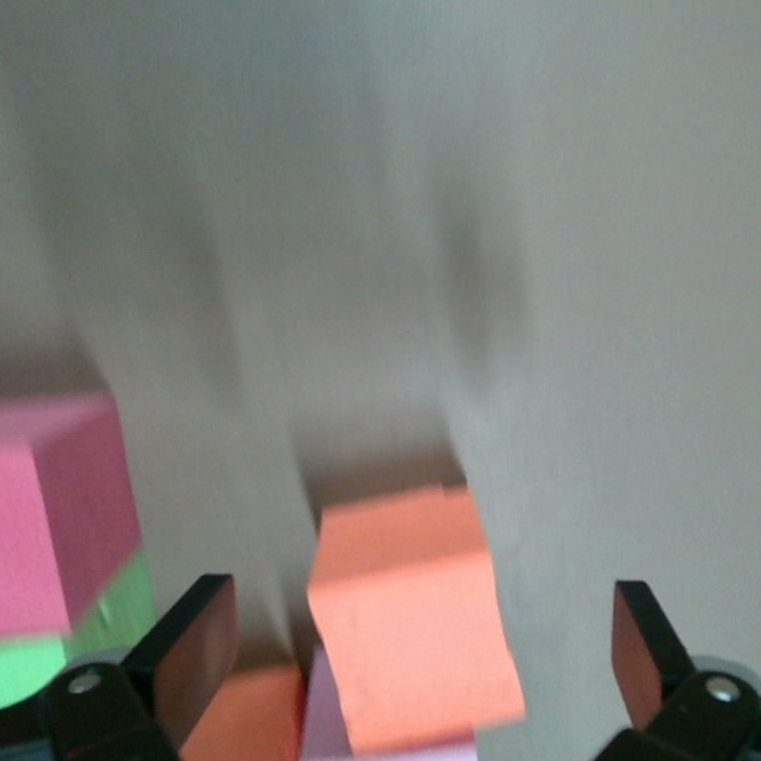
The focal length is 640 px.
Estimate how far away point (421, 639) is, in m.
0.187
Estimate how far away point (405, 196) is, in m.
0.232
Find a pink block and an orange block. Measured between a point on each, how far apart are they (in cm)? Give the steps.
Pink block: at (35, 528), depth ≈ 18.4 cm
Orange block: at (403, 596), depth ≈ 18.5 cm
Difference across the image ≈ 10.8 cm
Depth difference = 18.5 - 18.4 = 0.1 cm
Distance = sqrt(difference across the image^2 + depth difference^2) = sqrt(10.8^2 + 0.1^2) = 10.8 cm
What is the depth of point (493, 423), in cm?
25.3
